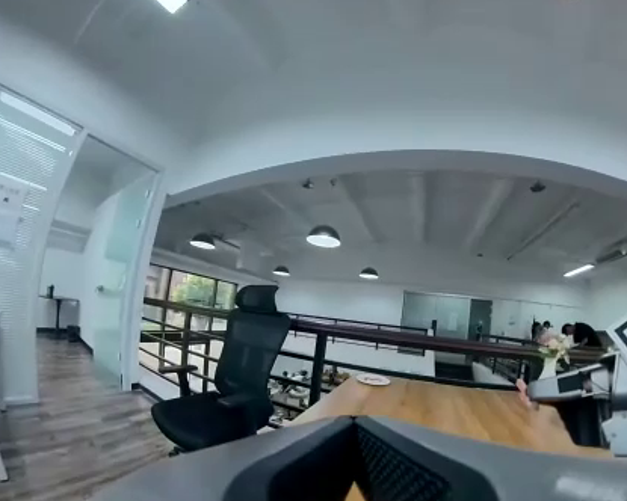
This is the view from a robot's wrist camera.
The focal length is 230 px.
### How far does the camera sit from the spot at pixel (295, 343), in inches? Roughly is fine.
Somewhere near 281 in.

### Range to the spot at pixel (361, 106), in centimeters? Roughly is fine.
Its depth is about 170 cm.

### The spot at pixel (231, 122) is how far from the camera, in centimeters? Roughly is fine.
246 cm or so.

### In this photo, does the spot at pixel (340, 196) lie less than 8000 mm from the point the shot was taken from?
yes

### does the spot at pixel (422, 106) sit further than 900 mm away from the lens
yes

